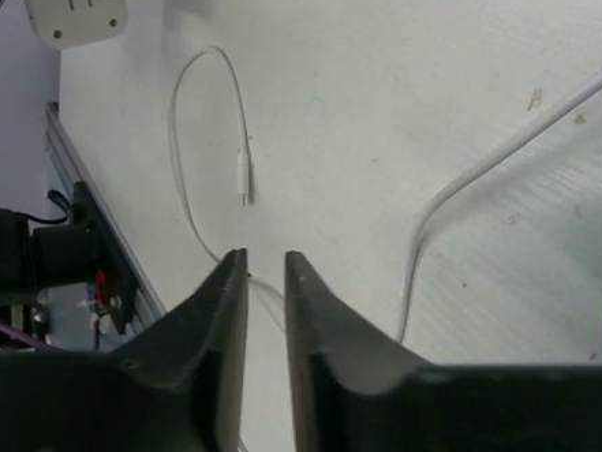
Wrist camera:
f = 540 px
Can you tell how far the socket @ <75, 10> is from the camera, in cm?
~32.8 centimeters.

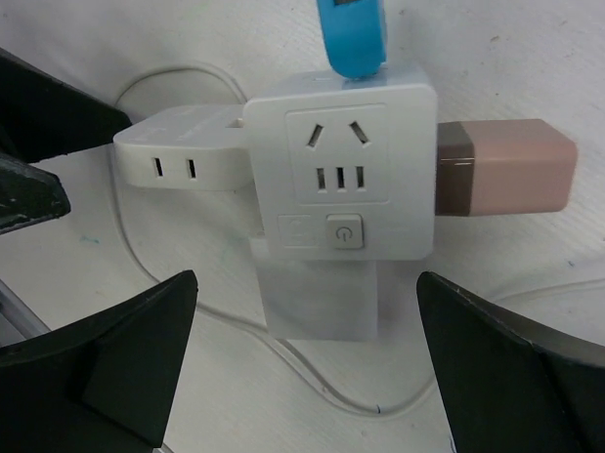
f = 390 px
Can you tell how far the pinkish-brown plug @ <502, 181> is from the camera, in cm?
~11.1 centimeters.

